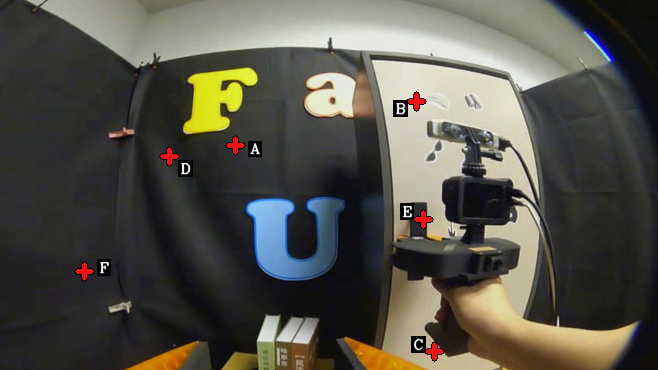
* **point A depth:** 851 mm.
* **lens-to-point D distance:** 772 mm.
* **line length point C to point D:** 999 mm.
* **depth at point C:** 417 mm.
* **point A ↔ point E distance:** 678 mm.
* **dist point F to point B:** 964 mm.
